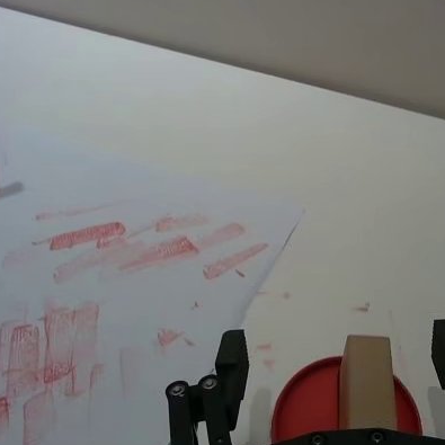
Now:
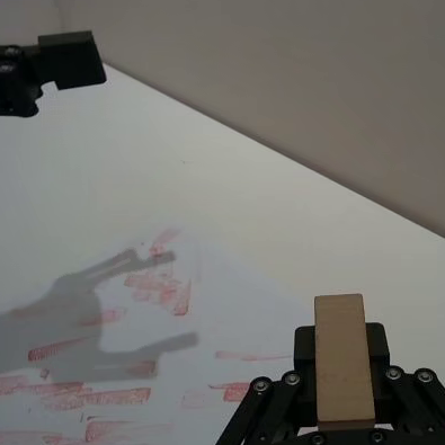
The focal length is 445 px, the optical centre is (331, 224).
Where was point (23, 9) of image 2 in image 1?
out of view
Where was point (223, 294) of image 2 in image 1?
[36, 170]
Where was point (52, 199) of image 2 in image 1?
out of view
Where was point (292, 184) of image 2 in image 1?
[100, 70]
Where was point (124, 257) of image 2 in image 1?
out of view
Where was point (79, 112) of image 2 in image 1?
out of view
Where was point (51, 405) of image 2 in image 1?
out of view
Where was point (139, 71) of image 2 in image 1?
out of view
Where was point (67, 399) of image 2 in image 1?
out of view
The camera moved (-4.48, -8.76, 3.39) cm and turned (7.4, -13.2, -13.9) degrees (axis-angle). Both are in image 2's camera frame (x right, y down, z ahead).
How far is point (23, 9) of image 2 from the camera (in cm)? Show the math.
In image 1: out of view, so can't triangulate
Depth ≈ 57.4 cm
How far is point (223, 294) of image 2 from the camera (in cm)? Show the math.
In image 1: (36, 170)
Lens distortion: small
Corrected for the turn = (36, 170) rotated by (-7.4, 13.2, 13.9) degrees = (180, 181)
Disparity in y = 181 - 294 = -113 px
Pixels from centre = 181 - 224 = -43 px
Depth = (focal length · move down - pixels from centre · move ahead) / disparity = (445 · (-8.76) - (-43) · 3.39) / (-113) = (-3898.2 - (-145.77)) / (-113) = -3752.43 / (-113) = 33.2 cm
